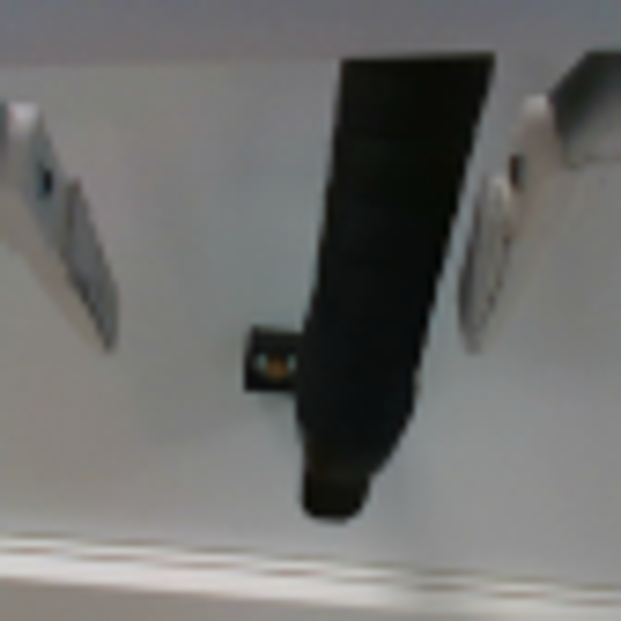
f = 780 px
**Measure how far the black bar handle located at (x=373, y=240) and the surface at (x=277, y=299) are from each other. In mm, please.**
roughly 96 mm

**Measure how far the surface at (x=292, y=321) and the surface at (x=535, y=306) are from each other. In mm, please.**
roughly 80 mm

**Measure how far the surface at (x=136, y=469) and the surface at (x=85, y=380) are from each other. In mm, please.**
roughly 42 mm

**Measure how far the surface at (x=70, y=462) and the surface at (x=151, y=476) are from each other. In mm, please.**
roughly 30 mm

**What's the camera depth reading for the surface at (x=292, y=321)? In mm, please.**
roughly 256 mm

**Determine whether the surface at (x=85, y=380) is positioned farther from the camera than the black bar handle located at (x=373, y=240).**
yes

